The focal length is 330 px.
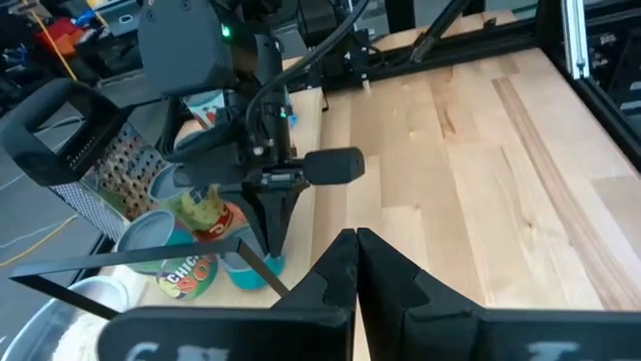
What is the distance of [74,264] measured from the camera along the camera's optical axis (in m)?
0.239

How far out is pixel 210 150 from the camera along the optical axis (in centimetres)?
25.2

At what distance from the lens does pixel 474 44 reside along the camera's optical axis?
1.920 ft

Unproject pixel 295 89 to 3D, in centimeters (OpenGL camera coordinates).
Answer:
(-5.2, 17.9, -61.7)

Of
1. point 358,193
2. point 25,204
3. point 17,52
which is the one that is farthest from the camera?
point 25,204

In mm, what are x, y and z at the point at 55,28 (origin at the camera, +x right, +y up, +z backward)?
(-1581, 918, -1896)

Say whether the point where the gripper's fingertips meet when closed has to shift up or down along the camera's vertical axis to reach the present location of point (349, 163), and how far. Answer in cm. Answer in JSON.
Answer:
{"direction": "up", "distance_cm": 3.6}

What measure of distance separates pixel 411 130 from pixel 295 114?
188 millimetres

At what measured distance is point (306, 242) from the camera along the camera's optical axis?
36.5cm

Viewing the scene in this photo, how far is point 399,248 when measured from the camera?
37.6 cm

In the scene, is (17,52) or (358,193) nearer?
(358,193)

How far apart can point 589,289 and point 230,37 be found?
1.215 feet

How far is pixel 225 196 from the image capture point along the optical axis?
29.9 cm

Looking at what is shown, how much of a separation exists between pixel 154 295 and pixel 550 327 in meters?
0.418

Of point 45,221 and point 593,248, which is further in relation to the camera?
point 45,221

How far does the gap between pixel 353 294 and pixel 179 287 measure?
323 mm

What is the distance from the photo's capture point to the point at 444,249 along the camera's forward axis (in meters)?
0.360

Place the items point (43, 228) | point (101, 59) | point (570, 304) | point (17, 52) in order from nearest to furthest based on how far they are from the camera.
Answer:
point (570, 304) → point (17, 52) → point (43, 228) → point (101, 59)

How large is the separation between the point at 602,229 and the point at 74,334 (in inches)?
24.22

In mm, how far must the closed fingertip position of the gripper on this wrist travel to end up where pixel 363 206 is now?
324

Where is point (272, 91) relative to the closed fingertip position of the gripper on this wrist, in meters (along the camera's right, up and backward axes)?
(-0.052, 0.096, -0.159)

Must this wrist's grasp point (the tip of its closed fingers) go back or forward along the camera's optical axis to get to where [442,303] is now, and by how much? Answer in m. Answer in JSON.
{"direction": "back", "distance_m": 0.050}

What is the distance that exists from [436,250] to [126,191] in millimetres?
373

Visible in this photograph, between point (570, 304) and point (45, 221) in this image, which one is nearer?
point (570, 304)

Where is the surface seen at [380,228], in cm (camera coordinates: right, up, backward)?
(7.0, -5.4, -40.1)

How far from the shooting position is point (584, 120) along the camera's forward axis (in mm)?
424

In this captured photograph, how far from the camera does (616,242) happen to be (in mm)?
315
